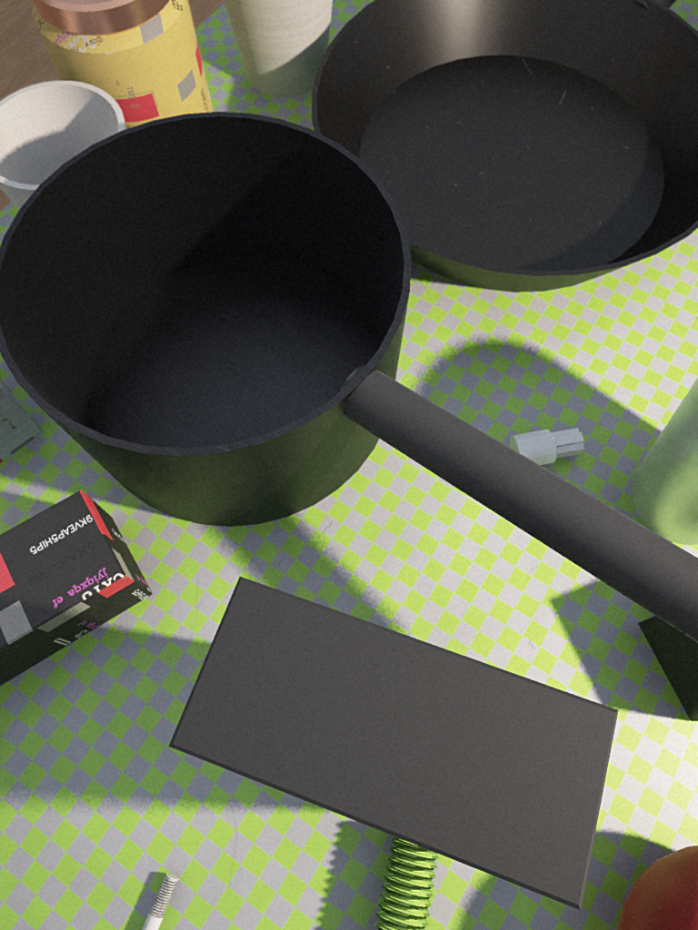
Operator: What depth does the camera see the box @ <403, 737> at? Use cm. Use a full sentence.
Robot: The distance between the lens and the box @ <403, 737> is 13.7 cm.
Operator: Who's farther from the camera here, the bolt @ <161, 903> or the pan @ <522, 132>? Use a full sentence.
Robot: Between the bolt @ <161, 903> and the pan @ <522, 132>, the object deeper in the scene is the pan.
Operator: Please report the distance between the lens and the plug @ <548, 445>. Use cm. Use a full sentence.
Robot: The plug @ <548, 445> is at a depth of 32.6 cm.
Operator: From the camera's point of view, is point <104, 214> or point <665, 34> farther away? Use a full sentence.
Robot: Comparing how far point <665, 34> and point <104, 214> are from the camera, the farther is point <665, 34>.
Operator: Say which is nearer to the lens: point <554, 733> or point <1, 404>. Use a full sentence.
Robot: In the depth comparison of point <554, 733> and point <1, 404>, the closer one is point <554, 733>.
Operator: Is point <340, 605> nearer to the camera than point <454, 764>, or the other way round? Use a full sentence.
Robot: The nearer to the camera, of point <454, 764> and point <340, 605>, is point <454, 764>.
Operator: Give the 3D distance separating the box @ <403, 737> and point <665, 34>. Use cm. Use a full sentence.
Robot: The box @ <403, 737> and point <665, 34> sit about 45.0 cm from each other.
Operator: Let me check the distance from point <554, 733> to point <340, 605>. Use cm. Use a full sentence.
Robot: Point <554, 733> and point <340, 605> are 18.2 cm apart.
